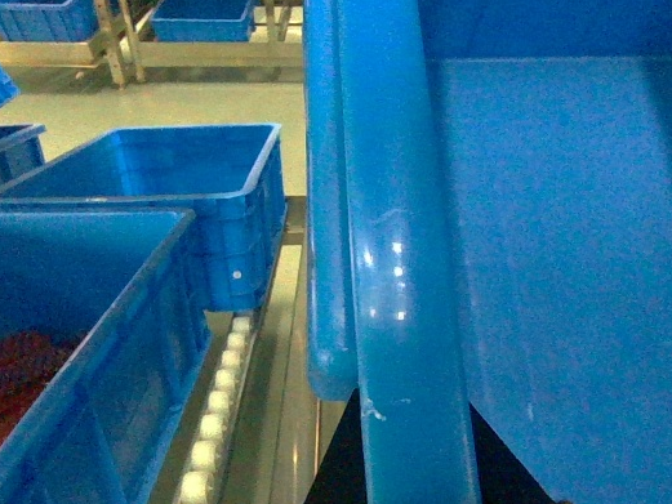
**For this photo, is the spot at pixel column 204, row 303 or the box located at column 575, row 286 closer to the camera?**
box located at column 575, row 286

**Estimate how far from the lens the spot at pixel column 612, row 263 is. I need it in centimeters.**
25.0

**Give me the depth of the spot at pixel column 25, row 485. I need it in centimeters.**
26.9

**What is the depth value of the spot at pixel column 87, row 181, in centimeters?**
89.7

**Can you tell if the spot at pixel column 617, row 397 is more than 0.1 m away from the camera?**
yes

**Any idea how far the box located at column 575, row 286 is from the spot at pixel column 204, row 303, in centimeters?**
50.6

